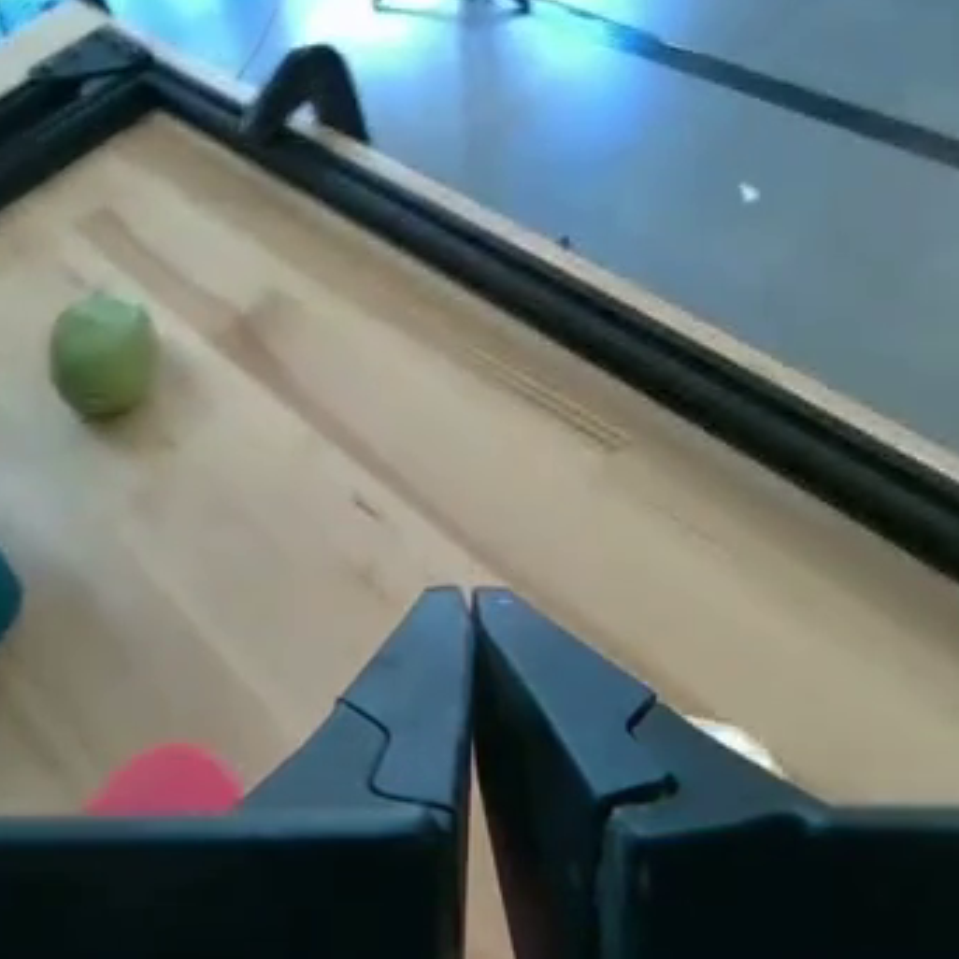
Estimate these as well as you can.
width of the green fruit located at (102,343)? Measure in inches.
~1.7 in
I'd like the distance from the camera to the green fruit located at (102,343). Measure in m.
~0.380 m
